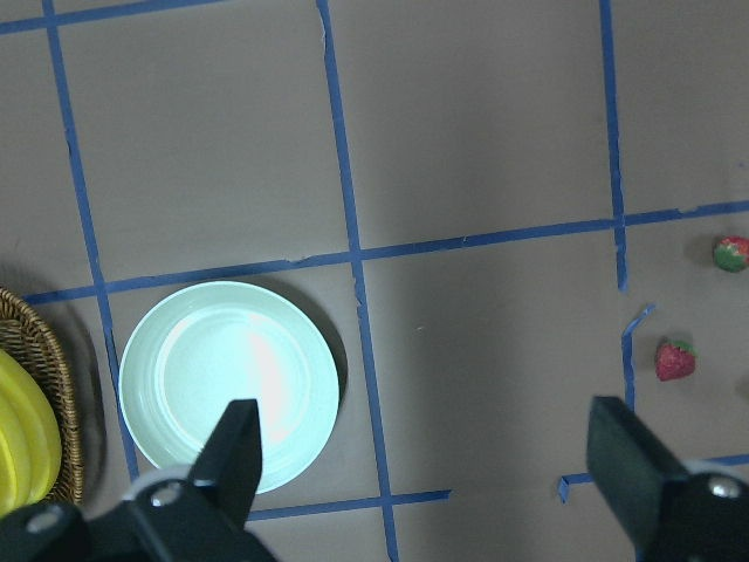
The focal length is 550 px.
The plate at (222, 342) lies ahead of the gripper tips, along the gripper axis, by 32.9 cm.
The separation between the fingertips and the bumpy strawberry at (674, 357) measures 40.4 cm.
The left/right gap between the gripper fingers and the plate at (222, 342) measures 16.7 cm left.
